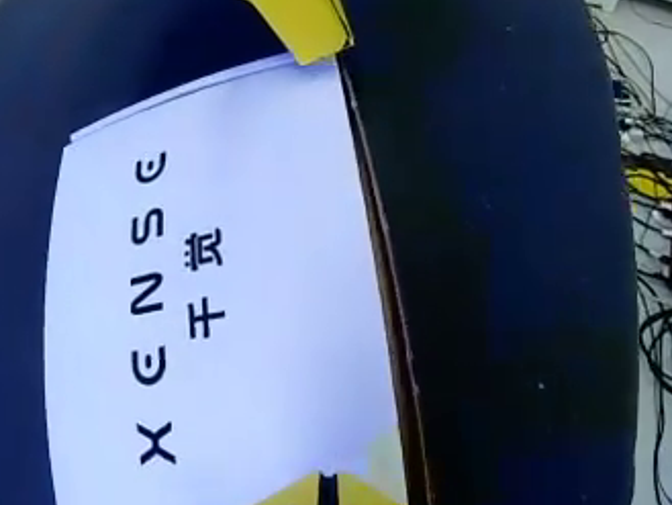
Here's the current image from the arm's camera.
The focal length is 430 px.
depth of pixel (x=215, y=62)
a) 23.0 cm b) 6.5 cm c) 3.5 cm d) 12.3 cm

a) 23.0 cm

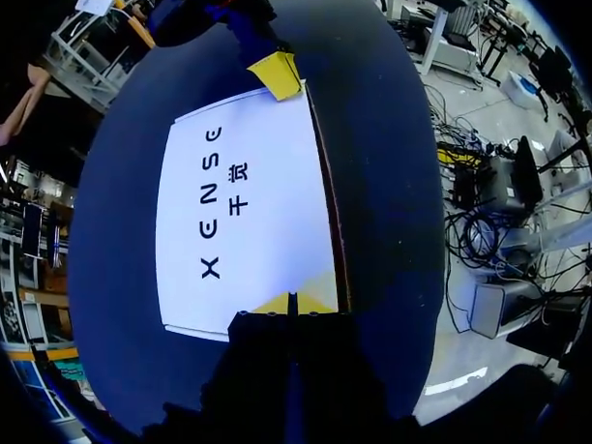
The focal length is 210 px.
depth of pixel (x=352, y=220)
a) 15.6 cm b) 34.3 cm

a) 15.6 cm

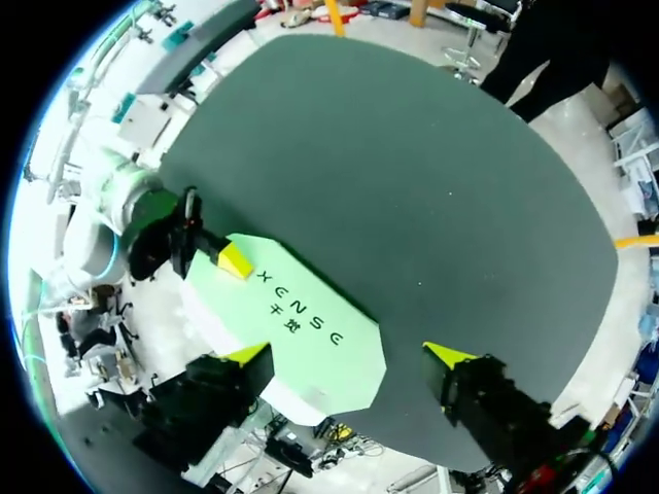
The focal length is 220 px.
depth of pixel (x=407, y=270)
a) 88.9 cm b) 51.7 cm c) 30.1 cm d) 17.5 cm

c) 30.1 cm

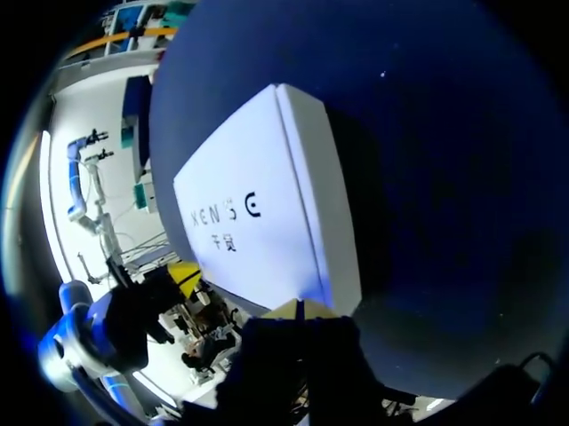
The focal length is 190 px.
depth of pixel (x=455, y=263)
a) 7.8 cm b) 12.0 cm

a) 7.8 cm

